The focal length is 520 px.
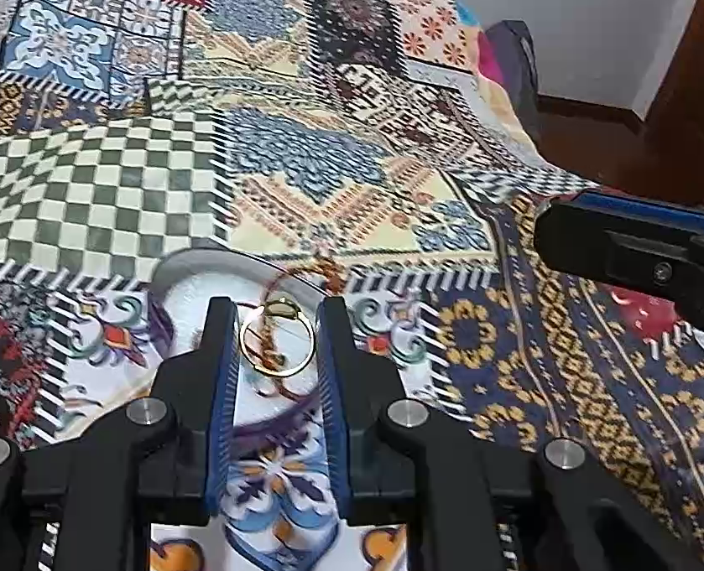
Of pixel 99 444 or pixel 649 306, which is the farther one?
pixel 649 306

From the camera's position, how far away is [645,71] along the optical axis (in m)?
1.910

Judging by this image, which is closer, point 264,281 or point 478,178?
point 264,281

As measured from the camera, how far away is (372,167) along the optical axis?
353 millimetres

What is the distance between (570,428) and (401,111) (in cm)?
46.2

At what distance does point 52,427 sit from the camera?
0.195m

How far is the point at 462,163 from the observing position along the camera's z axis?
550 millimetres

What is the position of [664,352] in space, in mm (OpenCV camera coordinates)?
(209, 54, 298)

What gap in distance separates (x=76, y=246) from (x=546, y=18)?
185.8cm

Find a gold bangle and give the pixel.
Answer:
(277, 345)

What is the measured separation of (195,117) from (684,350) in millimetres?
378

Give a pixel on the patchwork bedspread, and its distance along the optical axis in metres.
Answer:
[78,198], 0.262 metres

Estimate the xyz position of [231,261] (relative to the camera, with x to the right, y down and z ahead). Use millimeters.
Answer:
(-61, -12, 255)

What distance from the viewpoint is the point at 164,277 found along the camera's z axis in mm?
234

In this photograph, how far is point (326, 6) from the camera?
65.8 centimetres

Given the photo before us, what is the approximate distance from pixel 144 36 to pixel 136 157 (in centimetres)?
34.4

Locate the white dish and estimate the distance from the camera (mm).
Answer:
(187, 276), 245 mm

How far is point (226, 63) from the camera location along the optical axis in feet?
1.799

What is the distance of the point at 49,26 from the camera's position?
436 millimetres

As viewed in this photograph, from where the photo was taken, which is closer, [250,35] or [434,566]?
[434,566]
